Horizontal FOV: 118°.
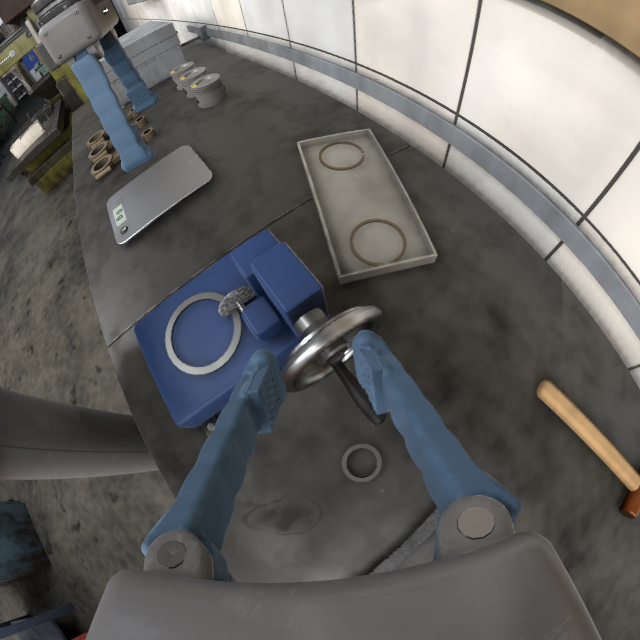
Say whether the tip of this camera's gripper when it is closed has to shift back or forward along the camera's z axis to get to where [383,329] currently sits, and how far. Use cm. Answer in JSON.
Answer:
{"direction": "forward", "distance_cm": 21.2}

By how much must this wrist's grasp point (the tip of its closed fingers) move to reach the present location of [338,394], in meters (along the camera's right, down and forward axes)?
(0.023, 0.063, 0.190)

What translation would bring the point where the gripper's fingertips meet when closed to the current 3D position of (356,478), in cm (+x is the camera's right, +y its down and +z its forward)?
(4.3, 15.4, 14.6)

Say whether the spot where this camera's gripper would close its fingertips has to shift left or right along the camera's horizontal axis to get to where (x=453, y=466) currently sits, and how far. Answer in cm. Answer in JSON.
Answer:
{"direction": "right", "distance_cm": 3.9}

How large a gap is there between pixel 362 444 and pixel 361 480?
4.3cm

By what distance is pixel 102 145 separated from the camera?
0.630 m

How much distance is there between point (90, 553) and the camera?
99.1cm

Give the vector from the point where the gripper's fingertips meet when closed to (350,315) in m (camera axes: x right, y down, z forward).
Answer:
(0.024, -0.030, 0.052)

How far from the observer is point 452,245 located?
16.51 inches

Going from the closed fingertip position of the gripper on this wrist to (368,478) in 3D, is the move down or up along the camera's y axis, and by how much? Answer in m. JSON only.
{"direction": "down", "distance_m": 0.154}

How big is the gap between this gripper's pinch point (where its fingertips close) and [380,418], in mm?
137

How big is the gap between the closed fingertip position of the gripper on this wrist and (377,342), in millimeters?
38

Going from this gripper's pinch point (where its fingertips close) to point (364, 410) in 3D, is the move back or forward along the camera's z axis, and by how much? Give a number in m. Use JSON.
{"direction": "forward", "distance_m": 0.110}

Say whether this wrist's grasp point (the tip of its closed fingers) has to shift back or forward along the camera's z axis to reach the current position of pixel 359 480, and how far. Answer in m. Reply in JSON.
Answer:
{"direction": "forward", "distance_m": 0.145}

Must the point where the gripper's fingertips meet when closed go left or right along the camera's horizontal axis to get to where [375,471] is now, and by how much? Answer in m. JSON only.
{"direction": "right", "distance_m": 0.065}

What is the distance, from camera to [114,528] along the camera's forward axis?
1.049 metres

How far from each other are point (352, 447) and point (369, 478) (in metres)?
0.042

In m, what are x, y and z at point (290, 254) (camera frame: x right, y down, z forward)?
(-0.027, -0.059, 0.274)

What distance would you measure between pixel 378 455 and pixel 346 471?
4.1 centimetres

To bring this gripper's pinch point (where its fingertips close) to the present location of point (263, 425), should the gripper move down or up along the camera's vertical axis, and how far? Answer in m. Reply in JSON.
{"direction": "down", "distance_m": 0.025}
